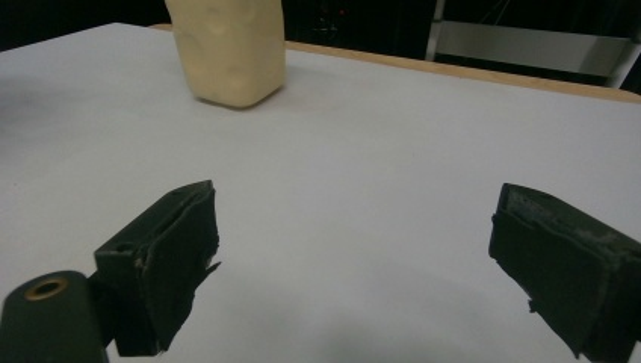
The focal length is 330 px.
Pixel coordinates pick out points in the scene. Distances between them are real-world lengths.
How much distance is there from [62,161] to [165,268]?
257 mm

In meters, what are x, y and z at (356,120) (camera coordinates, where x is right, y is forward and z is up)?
(0.033, 0.301, 0.056)

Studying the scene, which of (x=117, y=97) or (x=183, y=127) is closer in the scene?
(x=183, y=127)

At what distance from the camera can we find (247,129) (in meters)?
0.290

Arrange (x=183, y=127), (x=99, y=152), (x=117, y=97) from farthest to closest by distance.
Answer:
(x=117, y=97), (x=183, y=127), (x=99, y=152)

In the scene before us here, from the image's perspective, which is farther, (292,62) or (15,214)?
(292,62)

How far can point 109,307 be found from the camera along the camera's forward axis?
6.0cm

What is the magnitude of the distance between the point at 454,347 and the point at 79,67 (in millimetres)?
507

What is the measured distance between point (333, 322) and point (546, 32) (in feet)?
5.372

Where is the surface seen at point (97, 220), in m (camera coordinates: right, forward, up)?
(-0.140, 0.205, -0.025)

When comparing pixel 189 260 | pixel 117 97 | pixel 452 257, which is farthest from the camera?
pixel 117 97

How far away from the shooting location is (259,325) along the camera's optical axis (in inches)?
5.97

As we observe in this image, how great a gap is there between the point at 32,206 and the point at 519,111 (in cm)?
40.0

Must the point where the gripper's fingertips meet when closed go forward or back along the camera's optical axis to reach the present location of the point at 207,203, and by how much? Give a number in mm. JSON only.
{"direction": "back", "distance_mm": 29}

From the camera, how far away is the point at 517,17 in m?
1.539

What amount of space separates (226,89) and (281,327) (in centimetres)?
22.6

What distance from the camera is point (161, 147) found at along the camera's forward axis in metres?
0.269

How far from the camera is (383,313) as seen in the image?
0.156 meters

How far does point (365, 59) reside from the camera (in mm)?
487

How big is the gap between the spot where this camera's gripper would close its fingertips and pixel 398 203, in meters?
0.111

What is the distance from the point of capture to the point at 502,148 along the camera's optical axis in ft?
0.856

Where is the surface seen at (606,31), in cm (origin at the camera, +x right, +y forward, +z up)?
(125.7, 143.4, 65.7)

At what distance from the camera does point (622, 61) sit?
124.7 cm

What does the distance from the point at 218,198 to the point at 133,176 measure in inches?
2.87

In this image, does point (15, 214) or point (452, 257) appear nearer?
point (452, 257)

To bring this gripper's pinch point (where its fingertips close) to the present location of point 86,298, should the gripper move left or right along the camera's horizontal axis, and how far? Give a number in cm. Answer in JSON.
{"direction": "left", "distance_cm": 4.8}

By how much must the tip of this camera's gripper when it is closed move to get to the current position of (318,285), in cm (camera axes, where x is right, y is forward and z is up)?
(-1.0, 5.6, -4.7)
